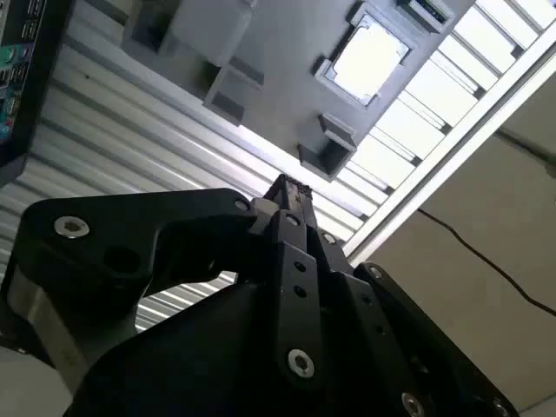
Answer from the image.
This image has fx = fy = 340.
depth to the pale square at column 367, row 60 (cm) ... 27.0
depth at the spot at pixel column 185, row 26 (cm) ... 14.7
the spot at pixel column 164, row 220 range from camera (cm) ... 8.7
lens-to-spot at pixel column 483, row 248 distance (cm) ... 142.7
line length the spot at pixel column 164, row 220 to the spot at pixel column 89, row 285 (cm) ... 2.6
